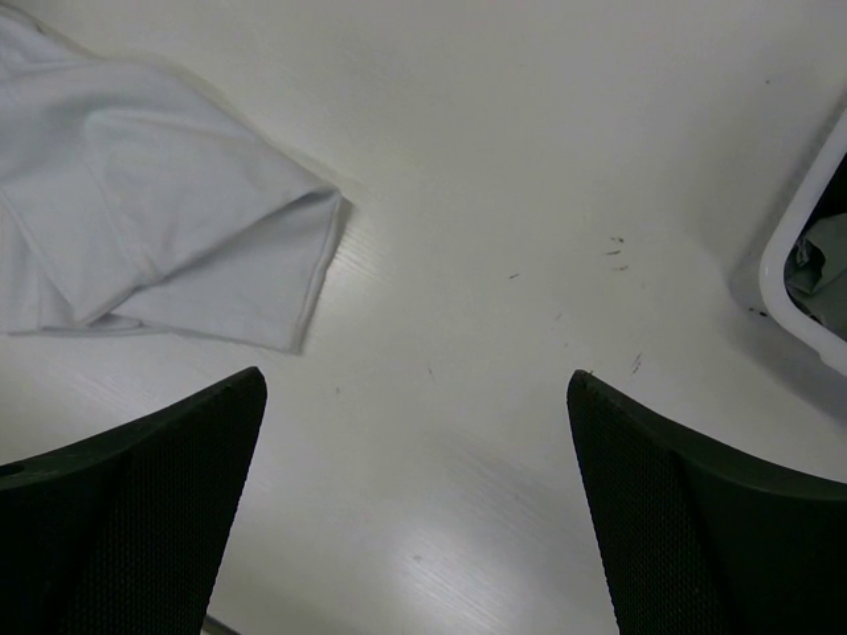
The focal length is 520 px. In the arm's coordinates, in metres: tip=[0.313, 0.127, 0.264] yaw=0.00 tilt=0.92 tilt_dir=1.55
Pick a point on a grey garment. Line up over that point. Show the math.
Grey garment: pixel (815, 267)
Spot straight below the gripper: (419, 356)
Gap right in the image ≈ 0.254 m
Gap up in the image ≈ 0.060 m
Image right, in the arm's axes = (cos(yaw), sin(yaw)) = (cos(0.00), sin(0.00)) = (1.000, 0.000)
Image up, in the arm's axes = (-sin(yaw), cos(yaw)) = (0.000, 1.000)
Move = gap right · image right + gap up · image up = 0.254 · (1.000, 0.000) + 0.060 · (0.000, 1.000) = (0.254, 0.060) m
Goal = tip + move = (0.313, 0.127) + (0.254, 0.060) = (0.567, 0.187) m
Distance to move = √(0.254² + 0.060²) = 0.261 m
Lined up already (within 0.02 m)? 0.261 ≥ 0.02, so no
